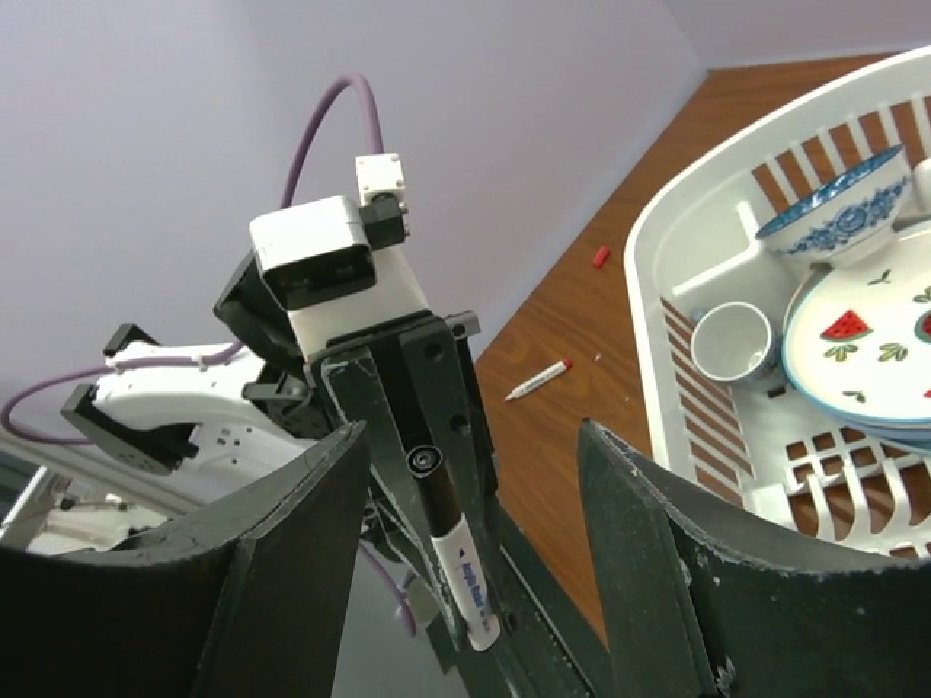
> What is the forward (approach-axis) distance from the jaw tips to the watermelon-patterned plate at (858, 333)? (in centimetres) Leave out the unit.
20.4
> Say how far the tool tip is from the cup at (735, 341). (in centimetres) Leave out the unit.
40.7
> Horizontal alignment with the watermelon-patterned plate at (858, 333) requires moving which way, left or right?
right
